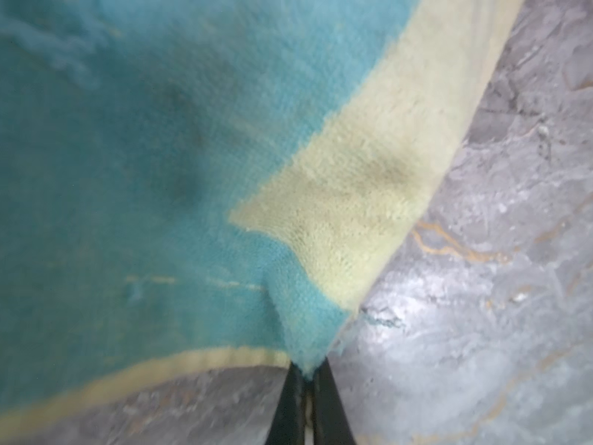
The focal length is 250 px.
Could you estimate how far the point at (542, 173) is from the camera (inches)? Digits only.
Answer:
3.9
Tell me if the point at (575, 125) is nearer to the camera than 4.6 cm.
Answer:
no
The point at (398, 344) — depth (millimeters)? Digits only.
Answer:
99
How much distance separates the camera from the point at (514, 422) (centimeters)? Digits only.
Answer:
9.8
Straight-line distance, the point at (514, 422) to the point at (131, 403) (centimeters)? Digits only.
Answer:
15.8
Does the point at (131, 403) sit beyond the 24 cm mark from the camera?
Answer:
no
